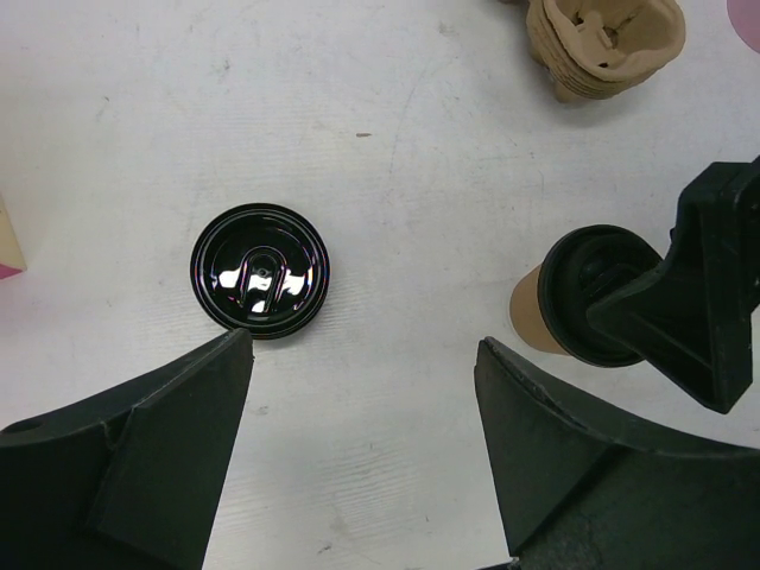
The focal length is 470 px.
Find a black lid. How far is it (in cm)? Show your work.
Pixel: (259, 266)
Edges: (196, 244), (325, 294)
Apparent size = √((325 − 196)² + (294 − 244)²) = 138 px
Physical size ≈ 9.0 cm
Distance = focal length × physical size / apparent size = 470 × 9.0 / 138 = 30.7 cm
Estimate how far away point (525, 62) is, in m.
0.415
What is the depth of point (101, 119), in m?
0.356
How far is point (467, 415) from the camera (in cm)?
35.6
